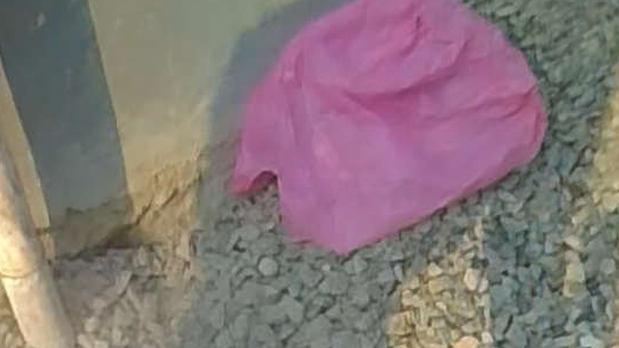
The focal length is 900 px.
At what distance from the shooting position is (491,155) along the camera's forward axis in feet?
4.202

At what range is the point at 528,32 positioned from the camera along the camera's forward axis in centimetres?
141.4

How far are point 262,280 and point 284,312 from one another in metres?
0.066

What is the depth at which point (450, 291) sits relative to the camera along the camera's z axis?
4.089ft

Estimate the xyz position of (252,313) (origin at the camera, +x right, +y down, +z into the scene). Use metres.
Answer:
(-0.084, 0.207, 1.323)

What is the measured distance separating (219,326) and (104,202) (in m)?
0.247

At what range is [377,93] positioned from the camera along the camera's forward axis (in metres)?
1.296

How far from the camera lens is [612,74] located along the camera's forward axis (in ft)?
4.613

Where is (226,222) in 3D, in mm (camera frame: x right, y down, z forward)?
(-129, 75, 1385)

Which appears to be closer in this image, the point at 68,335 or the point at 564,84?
the point at 68,335

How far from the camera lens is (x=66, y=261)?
49.45 inches

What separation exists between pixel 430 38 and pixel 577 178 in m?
0.312

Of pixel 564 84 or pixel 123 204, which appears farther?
pixel 564 84

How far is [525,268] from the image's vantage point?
4.232ft

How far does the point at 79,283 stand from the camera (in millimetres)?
1246

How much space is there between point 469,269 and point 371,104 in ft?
0.891

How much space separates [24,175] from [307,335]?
0.439 meters

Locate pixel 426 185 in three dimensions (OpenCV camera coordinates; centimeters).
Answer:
(16.5, 1.7, 127.8)

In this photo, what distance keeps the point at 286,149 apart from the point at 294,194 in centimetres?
7.1

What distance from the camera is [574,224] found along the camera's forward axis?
133.0 centimetres
